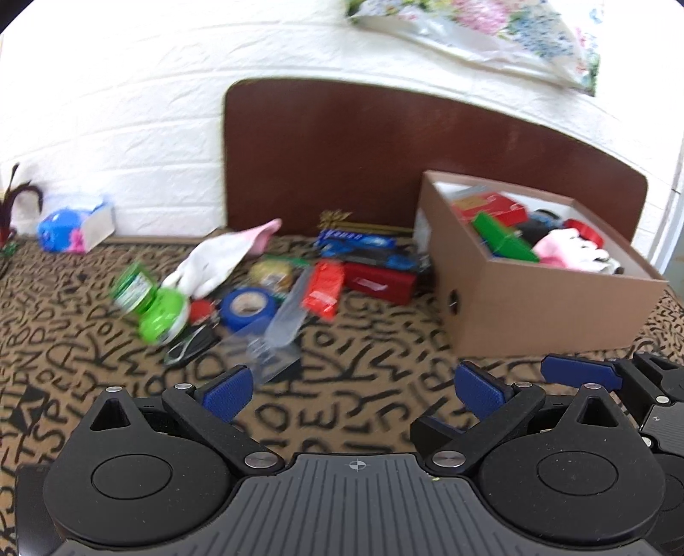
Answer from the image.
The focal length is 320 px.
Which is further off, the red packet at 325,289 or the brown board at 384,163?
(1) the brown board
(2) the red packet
1
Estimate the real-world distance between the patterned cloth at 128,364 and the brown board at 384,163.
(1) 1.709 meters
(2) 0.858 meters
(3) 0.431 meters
3
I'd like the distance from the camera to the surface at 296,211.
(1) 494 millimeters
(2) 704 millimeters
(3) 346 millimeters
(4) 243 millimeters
1
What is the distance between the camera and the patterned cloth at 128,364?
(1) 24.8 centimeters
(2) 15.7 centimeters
1
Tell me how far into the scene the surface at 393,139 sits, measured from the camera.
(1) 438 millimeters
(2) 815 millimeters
1
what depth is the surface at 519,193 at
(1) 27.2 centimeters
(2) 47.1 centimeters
2
